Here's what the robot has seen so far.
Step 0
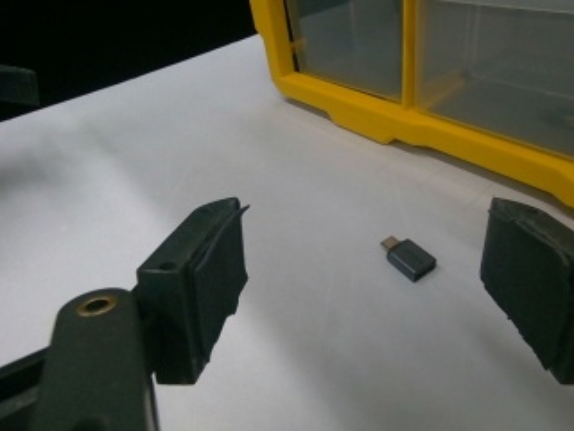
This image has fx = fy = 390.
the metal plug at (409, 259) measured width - 14mm
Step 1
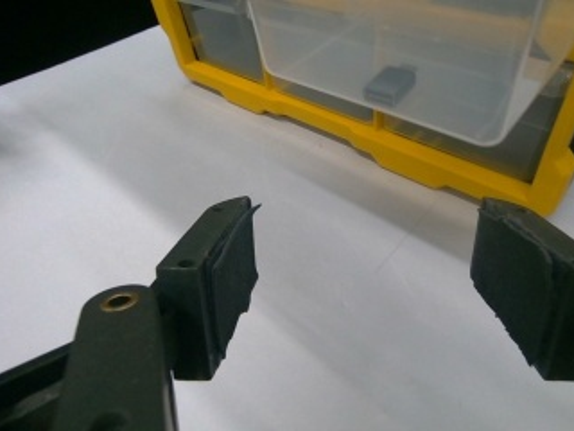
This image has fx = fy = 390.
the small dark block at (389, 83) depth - 147mm
